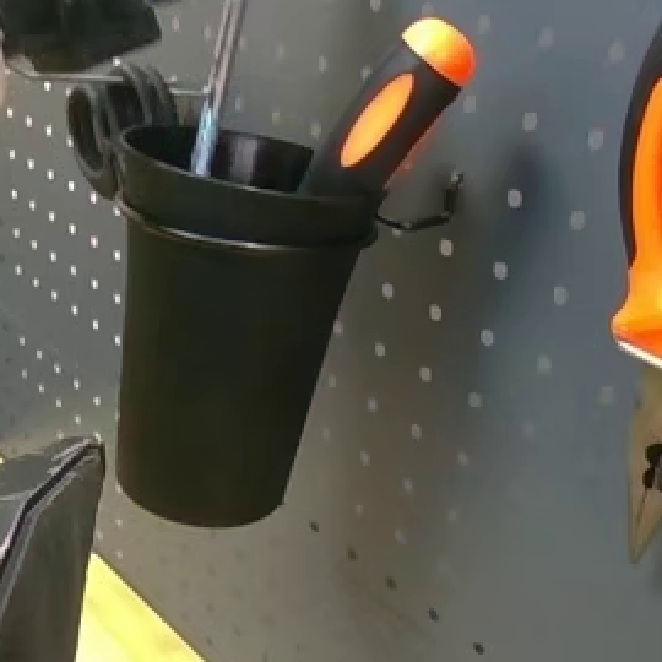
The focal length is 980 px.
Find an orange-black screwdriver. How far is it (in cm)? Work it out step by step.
Position in the image: (420, 77)
Edge pixels: (332, 194), (455, 29)
Size in pixels = sqrt((455 - 332)^2 + (194 - 29)^2) = 206 px
Real size: about 5.5 cm
Depth = focal length * real size / size in pixels = 980 * 5.5 / 206 = 26.2 cm
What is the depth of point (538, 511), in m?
0.34
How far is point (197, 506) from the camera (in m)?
0.32
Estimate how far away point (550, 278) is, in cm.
30.9
